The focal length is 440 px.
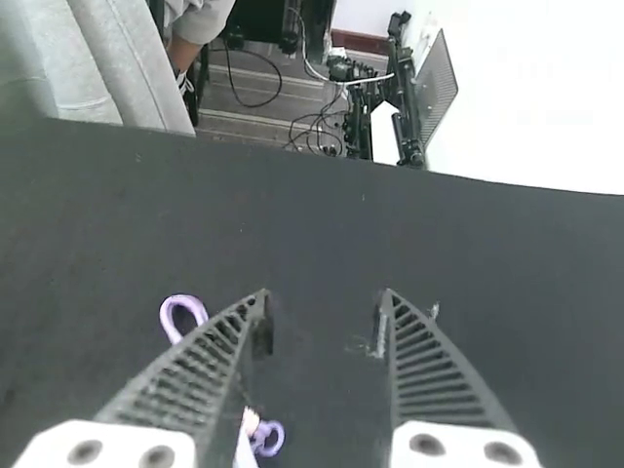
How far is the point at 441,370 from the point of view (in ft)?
0.314

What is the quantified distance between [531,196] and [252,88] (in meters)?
1.320

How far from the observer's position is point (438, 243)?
1.416 ft

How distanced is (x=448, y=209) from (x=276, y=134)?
118.6cm

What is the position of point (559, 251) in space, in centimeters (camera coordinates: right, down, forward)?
(25.8, 2.0, 45.1)

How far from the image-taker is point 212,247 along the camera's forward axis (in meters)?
0.393

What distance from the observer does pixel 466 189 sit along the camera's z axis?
471 millimetres

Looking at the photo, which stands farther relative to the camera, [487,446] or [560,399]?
[560,399]

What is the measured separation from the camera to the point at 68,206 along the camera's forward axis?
1.291 ft

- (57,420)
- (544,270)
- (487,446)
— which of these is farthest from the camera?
(544,270)

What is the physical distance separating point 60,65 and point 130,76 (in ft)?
0.270

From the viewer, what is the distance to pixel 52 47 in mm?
537

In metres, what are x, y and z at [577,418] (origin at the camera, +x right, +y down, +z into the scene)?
(0.228, 0.157, 0.369)

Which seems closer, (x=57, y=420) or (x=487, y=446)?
(x=487, y=446)

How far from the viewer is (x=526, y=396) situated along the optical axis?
14.57 inches

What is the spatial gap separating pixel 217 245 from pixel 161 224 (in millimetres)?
54

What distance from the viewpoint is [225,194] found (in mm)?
419

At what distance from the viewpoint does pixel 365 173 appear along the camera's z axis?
1.508 ft

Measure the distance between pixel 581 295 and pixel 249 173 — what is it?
343mm

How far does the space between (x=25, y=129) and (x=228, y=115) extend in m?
1.185

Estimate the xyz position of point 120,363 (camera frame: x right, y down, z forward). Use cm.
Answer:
(-14.2, 10.1, 34.0)

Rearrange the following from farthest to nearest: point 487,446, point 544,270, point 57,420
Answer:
point 544,270 > point 57,420 > point 487,446
